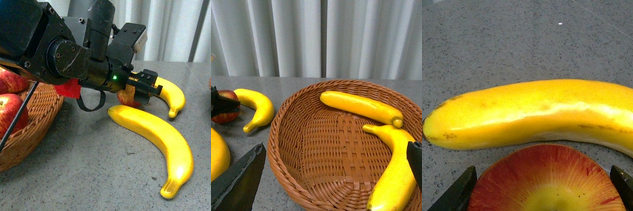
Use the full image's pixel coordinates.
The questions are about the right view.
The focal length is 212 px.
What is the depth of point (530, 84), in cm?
13.8
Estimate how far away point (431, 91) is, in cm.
18.4
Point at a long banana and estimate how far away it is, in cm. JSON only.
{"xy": [563, 115], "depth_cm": 12.9}
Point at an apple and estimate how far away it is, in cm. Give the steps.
Location: (548, 204)
Opposite edges: (470, 196), (619, 196)
Size in pixels = 619 - 470 = 149 px
Real size: about 5.1 cm
Distance = focal length * real size / size in pixels = 212 * 5.1 / 149 = 7.3 cm
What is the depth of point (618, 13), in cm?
24.7
